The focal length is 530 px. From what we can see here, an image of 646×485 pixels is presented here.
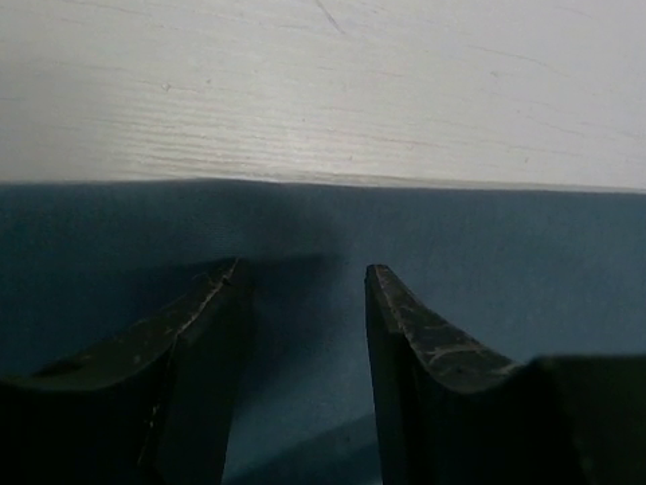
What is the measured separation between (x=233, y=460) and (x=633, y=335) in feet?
0.630

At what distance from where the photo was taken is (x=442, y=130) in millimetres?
182

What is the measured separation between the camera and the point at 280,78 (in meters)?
0.154

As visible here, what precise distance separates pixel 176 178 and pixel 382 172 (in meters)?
0.066

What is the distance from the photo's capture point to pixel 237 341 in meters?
0.130

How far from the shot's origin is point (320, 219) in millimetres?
165

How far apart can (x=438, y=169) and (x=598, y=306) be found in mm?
109

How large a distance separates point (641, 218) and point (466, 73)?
0.117 meters

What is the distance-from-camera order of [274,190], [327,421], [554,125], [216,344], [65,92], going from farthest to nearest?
[554,125] > [327,421] > [274,190] > [65,92] > [216,344]

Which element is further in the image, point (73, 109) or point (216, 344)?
point (73, 109)

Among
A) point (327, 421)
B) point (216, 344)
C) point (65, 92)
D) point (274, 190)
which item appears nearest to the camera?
point (216, 344)

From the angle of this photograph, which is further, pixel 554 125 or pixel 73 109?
pixel 554 125

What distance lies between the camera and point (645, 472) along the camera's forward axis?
0.102 feet

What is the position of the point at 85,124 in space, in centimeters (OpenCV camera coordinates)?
(-6.1, -3.0, 13.3)

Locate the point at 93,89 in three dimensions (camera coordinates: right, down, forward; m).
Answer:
(-0.059, -0.039, 0.133)

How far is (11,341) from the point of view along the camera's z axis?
13.3cm

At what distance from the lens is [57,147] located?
5.17 inches

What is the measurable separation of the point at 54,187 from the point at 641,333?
253mm

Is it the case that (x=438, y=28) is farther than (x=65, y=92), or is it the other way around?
(x=438, y=28)

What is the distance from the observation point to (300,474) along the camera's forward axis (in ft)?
0.576

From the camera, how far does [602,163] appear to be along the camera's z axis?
21.9 centimetres

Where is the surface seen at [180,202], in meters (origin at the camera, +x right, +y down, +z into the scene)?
(-0.039, -0.011, 0.145)

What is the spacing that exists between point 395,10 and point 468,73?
1.40 inches
